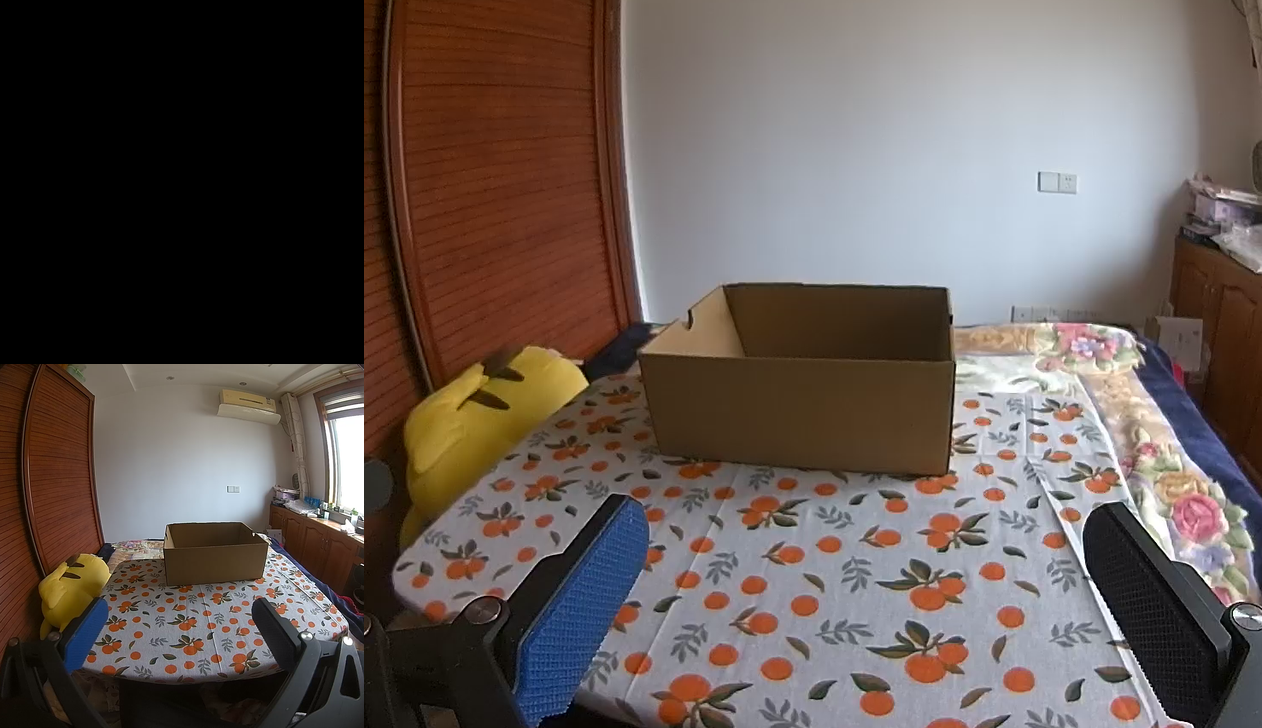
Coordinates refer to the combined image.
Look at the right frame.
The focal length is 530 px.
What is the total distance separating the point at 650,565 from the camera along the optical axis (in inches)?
15.60

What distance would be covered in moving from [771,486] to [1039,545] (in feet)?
0.821

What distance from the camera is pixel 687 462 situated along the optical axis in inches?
21.11

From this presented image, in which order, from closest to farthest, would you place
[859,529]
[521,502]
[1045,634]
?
[1045,634], [859,529], [521,502]

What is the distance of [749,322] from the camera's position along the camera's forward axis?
710mm

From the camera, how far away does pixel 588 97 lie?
1.169 meters

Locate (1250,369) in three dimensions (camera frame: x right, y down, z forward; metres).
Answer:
(1.463, 0.031, 1.319)

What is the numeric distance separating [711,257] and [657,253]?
0.289 metres

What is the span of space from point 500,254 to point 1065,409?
3.533 feet

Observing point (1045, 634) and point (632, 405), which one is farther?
point (632, 405)

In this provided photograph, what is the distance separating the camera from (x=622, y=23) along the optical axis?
200.3 centimetres

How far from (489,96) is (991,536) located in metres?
1.162

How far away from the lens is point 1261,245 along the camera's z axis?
4.294 ft

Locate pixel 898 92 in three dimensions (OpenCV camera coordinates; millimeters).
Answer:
(330, -1114, 1927)

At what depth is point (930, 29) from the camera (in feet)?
5.858

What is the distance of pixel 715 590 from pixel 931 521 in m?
0.189

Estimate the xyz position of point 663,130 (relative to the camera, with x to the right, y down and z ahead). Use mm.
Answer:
(-706, -1064, 2191)

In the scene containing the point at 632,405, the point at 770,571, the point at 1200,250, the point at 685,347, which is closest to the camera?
the point at 770,571

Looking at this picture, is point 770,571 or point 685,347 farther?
point 685,347

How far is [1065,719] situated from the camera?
0.779 feet

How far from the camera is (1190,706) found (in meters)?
0.050

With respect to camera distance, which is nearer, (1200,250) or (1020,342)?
(1020,342)

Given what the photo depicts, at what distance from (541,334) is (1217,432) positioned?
2.205m
